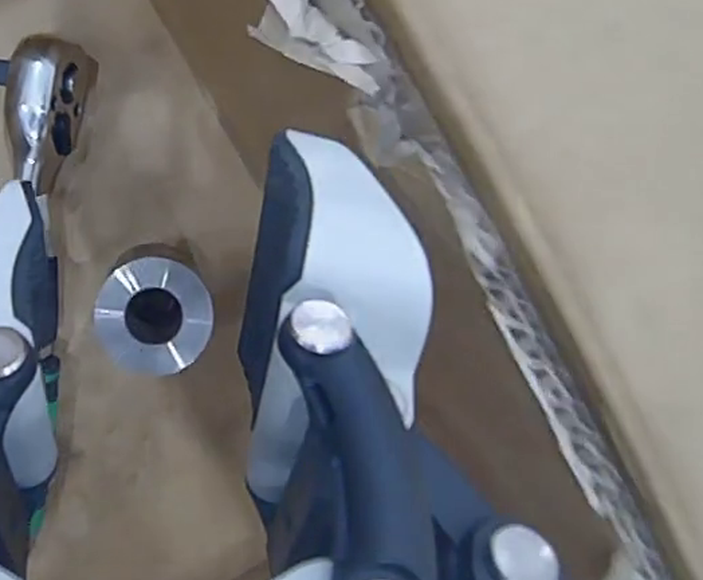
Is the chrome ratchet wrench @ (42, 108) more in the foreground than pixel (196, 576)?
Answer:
yes
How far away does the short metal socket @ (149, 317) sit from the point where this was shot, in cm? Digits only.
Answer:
21.1
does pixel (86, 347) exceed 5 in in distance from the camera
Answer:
yes
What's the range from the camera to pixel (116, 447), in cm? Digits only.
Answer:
25.8
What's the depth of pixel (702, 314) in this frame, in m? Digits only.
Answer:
0.119
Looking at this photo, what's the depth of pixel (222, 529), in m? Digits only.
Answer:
0.277
